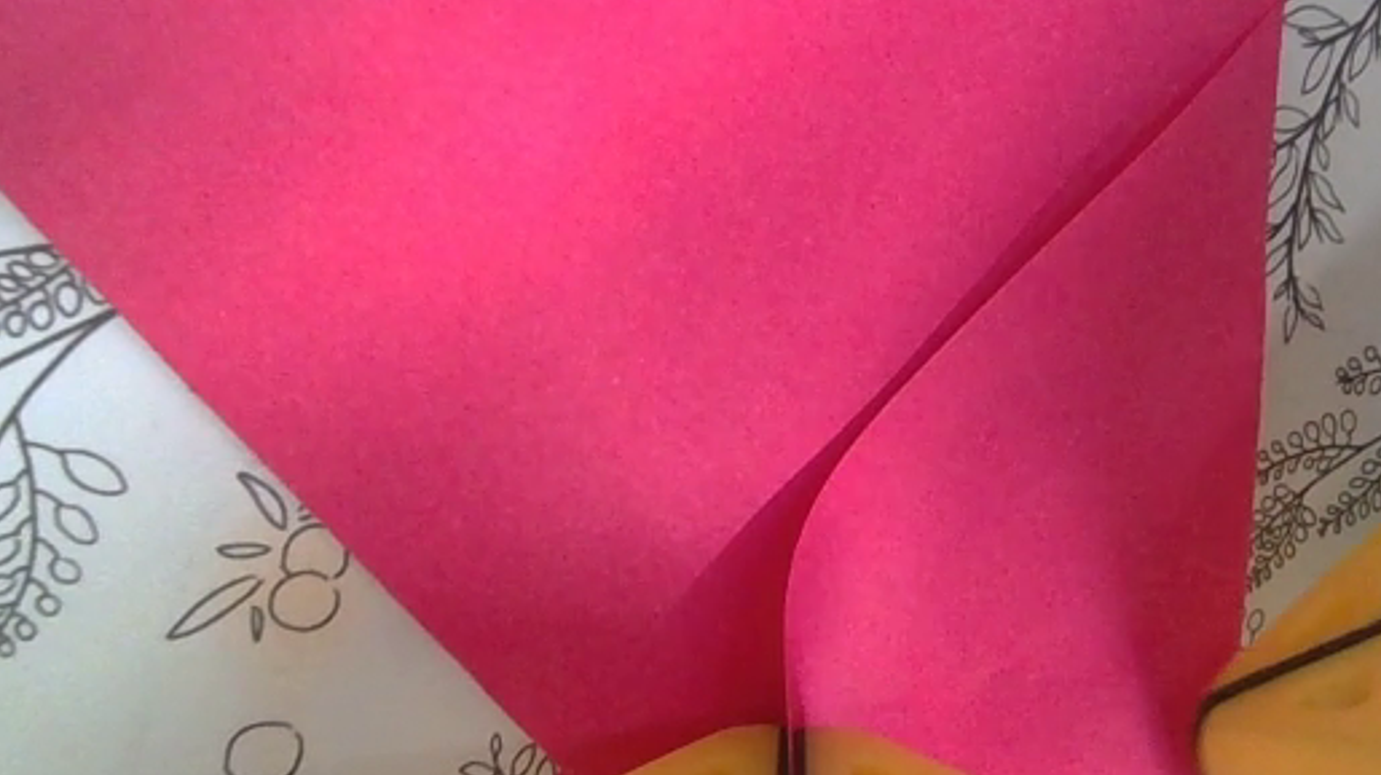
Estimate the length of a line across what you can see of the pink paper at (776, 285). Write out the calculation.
Physical size ≈ 10.2 cm
Edges: (100, 285), (1258, 285)
Apparent size = 1258 − 100 = 1158 px
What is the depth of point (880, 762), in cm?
8.2
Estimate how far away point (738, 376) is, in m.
0.090
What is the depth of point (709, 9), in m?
0.087
